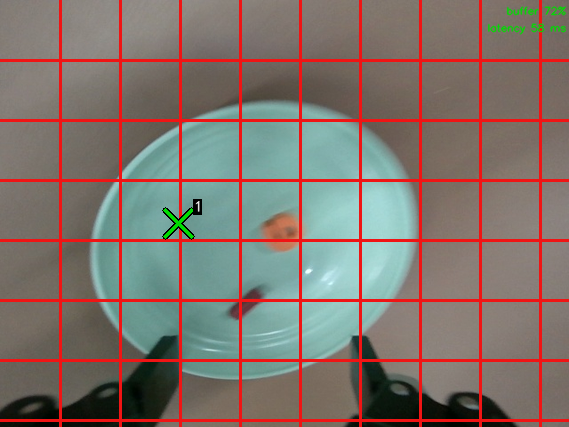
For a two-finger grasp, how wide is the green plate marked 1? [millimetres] 195
